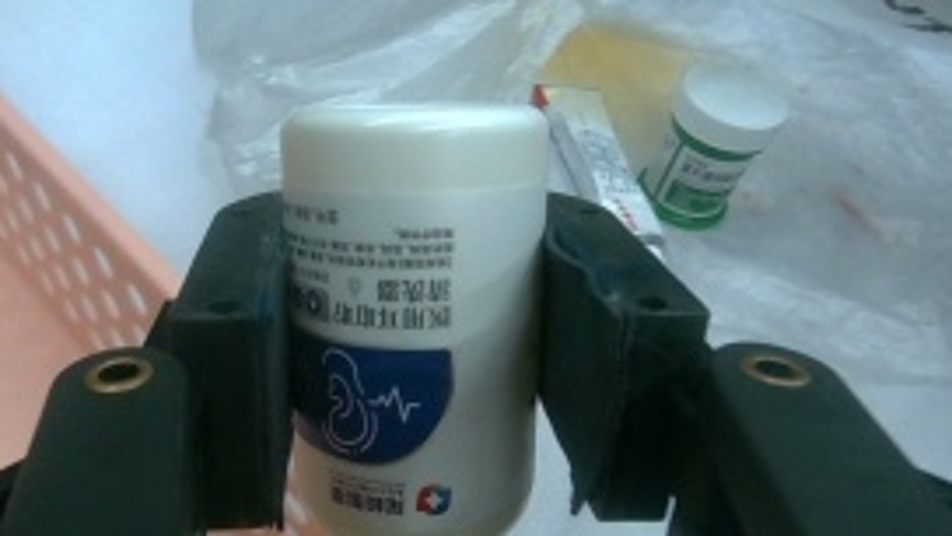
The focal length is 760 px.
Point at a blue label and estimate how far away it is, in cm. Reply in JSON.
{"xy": [369, 390], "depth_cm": 9.0}
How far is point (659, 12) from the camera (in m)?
0.413
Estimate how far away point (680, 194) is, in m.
0.307
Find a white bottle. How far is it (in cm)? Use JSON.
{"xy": [414, 180], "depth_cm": 7.5}
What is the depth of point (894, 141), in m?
0.360
